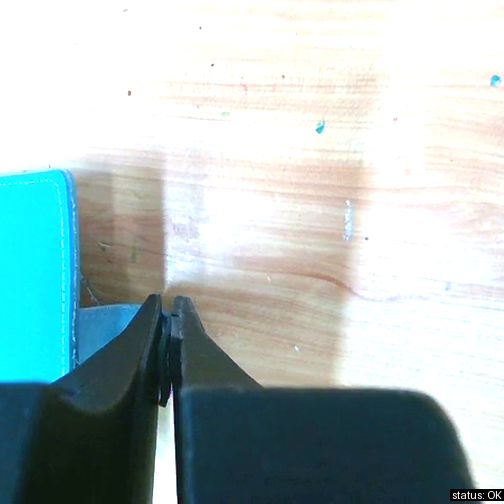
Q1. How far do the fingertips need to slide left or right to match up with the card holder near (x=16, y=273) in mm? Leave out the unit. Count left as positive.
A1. +50

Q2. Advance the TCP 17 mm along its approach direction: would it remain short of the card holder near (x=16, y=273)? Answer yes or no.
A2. No

